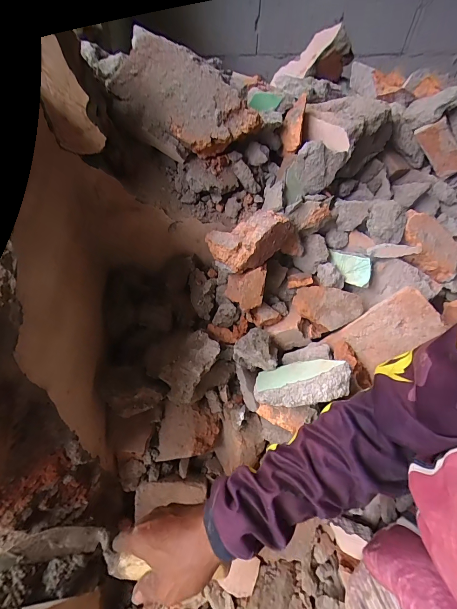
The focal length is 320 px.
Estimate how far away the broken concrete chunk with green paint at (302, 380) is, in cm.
38.7
